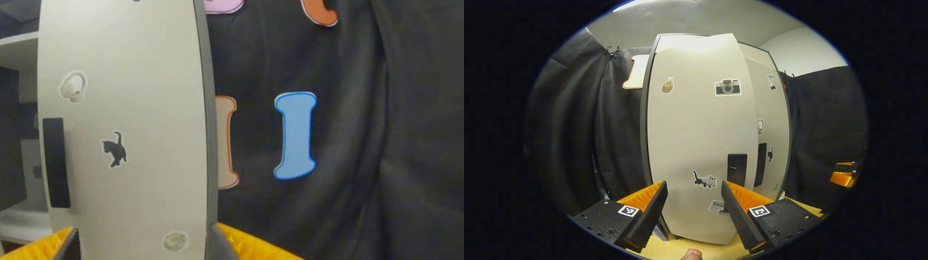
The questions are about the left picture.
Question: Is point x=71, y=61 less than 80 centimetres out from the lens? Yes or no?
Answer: Yes.

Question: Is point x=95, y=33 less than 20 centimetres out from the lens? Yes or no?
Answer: No.

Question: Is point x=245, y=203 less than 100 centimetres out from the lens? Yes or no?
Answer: Yes.

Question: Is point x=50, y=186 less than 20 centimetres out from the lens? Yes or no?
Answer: No.

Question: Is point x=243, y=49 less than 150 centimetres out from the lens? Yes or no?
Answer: Yes.

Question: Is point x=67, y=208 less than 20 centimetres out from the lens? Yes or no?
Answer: No.

